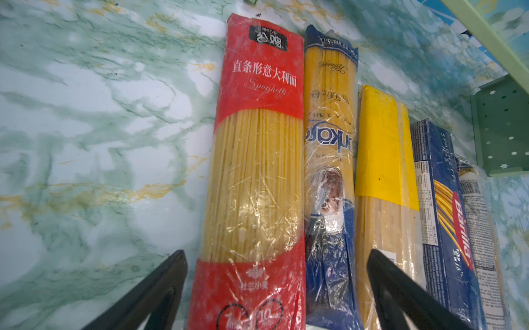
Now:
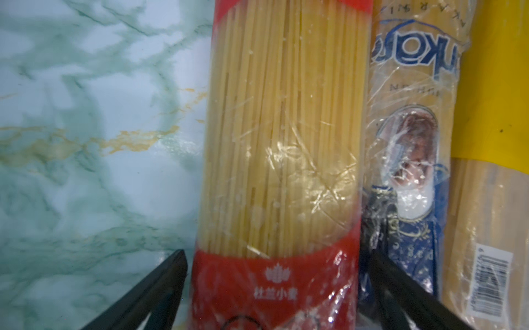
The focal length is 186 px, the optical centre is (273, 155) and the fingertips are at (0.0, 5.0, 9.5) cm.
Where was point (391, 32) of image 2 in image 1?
[314, 126]
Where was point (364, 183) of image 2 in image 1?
[306, 212]
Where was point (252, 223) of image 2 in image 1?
[239, 239]
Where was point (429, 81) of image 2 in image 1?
[335, 153]
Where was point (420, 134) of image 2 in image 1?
[333, 182]
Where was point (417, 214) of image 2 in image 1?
[336, 229]
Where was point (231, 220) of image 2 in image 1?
[226, 238]
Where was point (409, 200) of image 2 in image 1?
[331, 221]
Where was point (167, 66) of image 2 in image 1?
[181, 142]
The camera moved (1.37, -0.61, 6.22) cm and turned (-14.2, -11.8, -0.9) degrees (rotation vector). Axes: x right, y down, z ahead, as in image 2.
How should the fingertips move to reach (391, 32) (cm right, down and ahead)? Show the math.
In image 1: (314, 126)
Lens distortion: small, but non-square pixels can throw off triangulation
Depth ≈ 10.5 cm
Right of the camera ≈ 6.7 cm
Down from the camera ≈ -6.5 cm
Offset = (right, down, depth) − fingertips = (6.7, -6.5, 10.5) − (0.0, 5.0, 9.5) = (6.7, -11.5, 1.0) cm
Between the fingers? no
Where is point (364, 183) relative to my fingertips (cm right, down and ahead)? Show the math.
In image 1: (306, 212)
Lens distortion: small
Corrected for the turn = (306, 212) rotated by (14.2, 11.8, 0.9) degrees = (345, 167)
Shift in x = 345 − 364 = -19 px
Pixels from centre = 345 − 273 = 72 px
Depth = (focal length × move right − pixels from centre × move ahead) ÷ shift = (186 × 1.37 − 72 × 6.22) ÷ (-19) = (254.82 − 447.84) ÷ (-19) = -193.02 ÷ (-19) = 10.2 cm
Right of the camera = (x − centre x) × depth ÷ focal length = (364 − 273) × 10.2 ÷ 186 = 5.0 cm
Down from the camera = (y − centre y) × depth ÷ focal length = (183 − 155) × 10.2 ÷ 186 = 1.5 cm
Offset = (right, down, depth) − fingertips = (5.0, 1.5, 10.2) − (0.0, 5.0, 9.5) = (5.0, -3.5, 0.7) cm
Between the fingers? no
